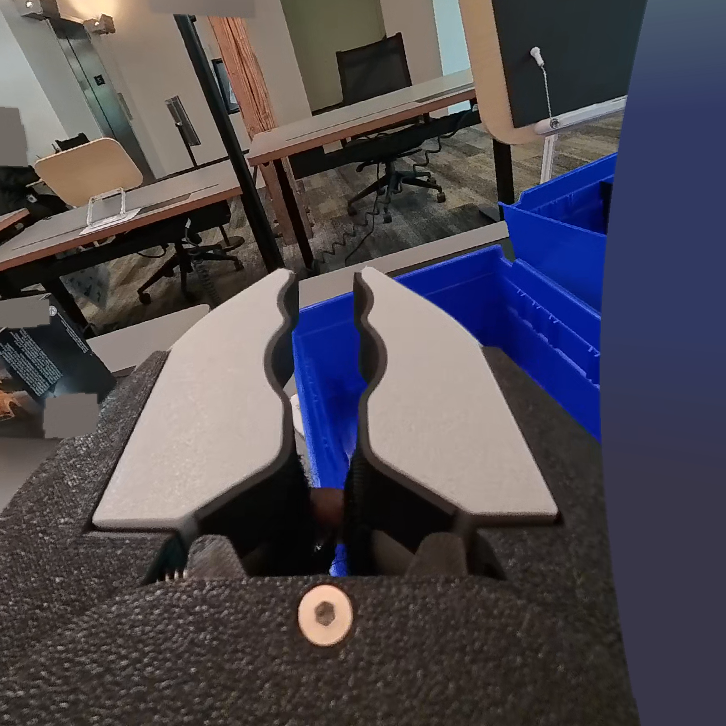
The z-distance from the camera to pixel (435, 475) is 3 inches.
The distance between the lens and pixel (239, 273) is 106 inches.
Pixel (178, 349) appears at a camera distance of 4 inches.
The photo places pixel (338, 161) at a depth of 66 inches.
